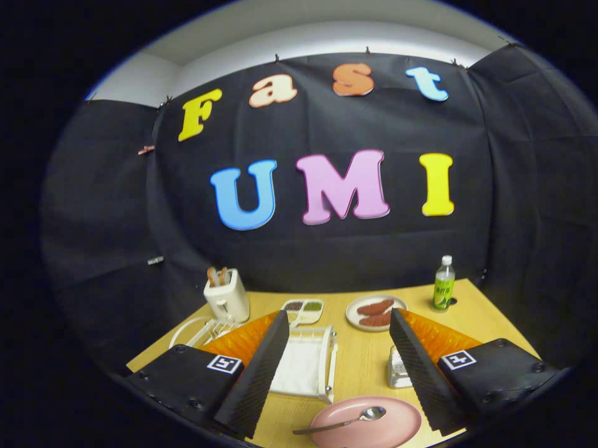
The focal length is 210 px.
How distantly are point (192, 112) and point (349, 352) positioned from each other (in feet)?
4.673

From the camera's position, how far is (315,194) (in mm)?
801

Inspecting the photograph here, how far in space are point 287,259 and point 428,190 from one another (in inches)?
27.07

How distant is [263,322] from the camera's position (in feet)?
0.409

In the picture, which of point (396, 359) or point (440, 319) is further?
point (440, 319)

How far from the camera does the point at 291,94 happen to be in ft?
2.493

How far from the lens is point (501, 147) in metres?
0.517

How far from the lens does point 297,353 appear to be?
0.463 metres

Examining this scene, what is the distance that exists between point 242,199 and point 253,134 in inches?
13.21

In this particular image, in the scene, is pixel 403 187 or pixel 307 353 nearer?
pixel 307 353

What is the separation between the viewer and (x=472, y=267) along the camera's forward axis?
723 millimetres

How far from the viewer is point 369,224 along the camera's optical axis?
781 mm

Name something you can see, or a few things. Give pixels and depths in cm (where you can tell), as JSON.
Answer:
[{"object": "pink plate", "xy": [373, 427]}, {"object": "white dish rack", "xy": [307, 368], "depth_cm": 39.6}, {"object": "wooden worktop", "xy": [366, 361], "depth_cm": 37.9}, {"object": "metal spoon", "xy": [344, 421]}]

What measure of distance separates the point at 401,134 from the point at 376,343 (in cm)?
87.4

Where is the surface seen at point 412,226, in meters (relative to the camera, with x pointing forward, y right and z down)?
(0.749, 0.461, 0.009)

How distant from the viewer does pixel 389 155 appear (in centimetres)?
72.0

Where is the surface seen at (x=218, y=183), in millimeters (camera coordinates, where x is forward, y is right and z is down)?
(888, -382, -211)

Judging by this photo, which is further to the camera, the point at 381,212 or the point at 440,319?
the point at 381,212
